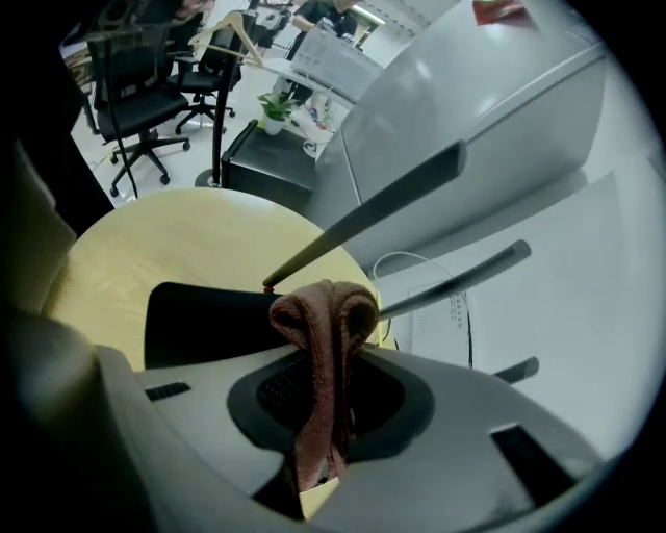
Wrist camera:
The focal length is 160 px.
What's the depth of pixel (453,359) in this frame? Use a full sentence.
The z-distance from the camera to pixel (453,359) is 0.339 metres.
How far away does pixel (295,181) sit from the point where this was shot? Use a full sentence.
The z-distance from the camera to pixel (295,181) is 0.595 metres.
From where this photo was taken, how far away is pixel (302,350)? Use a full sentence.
From where the picture was taken, pixel (302,350) is about 0.086 metres away.
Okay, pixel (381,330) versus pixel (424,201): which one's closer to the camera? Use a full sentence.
In this photo, of pixel (381,330) and pixel (424,201), the one closer to the camera is pixel (381,330).
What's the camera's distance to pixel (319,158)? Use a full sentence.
Pixel (319,158) lies at roughly 0.715 metres from the camera.
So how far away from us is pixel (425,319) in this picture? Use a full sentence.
As far as I can tell, pixel (425,319) is 0.468 metres from the camera.
